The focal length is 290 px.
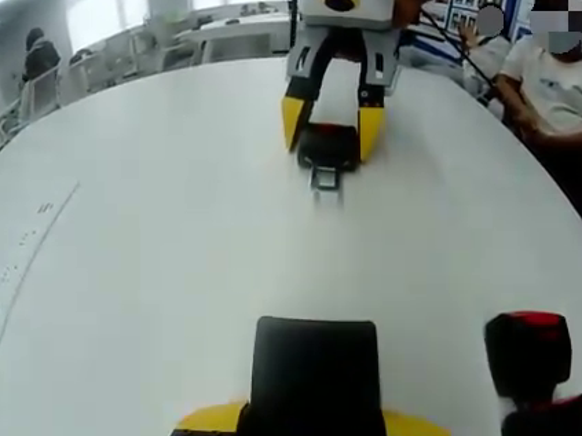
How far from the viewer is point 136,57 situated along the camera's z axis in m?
2.871

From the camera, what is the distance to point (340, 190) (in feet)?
0.728

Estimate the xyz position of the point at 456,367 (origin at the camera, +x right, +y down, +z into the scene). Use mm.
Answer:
(87, 75, 120)

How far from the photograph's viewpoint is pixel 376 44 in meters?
0.224

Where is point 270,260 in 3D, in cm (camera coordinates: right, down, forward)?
(-1.2, 2.6, 17.4)

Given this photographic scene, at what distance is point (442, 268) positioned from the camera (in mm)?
167

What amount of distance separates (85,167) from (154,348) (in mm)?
266

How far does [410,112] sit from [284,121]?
20.0cm

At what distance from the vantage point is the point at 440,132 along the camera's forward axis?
311 millimetres

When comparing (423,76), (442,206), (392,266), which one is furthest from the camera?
(423,76)

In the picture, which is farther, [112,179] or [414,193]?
[112,179]

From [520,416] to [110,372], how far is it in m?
0.219

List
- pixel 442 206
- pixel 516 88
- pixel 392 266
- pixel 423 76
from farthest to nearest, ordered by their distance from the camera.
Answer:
pixel 516 88 > pixel 423 76 > pixel 442 206 > pixel 392 266

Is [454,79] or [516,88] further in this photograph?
[454,79]

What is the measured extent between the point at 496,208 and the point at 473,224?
0.144ft

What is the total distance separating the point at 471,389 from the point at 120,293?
0.214 metres

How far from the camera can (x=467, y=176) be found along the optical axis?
0.246 m

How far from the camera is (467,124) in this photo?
345mm

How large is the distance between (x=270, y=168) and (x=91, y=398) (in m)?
0.213

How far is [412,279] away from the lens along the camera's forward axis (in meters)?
0.162

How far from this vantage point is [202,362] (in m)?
0.128

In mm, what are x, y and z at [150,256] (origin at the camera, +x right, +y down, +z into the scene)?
(-95, 22, 179)

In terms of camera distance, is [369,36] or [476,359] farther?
[369,36]
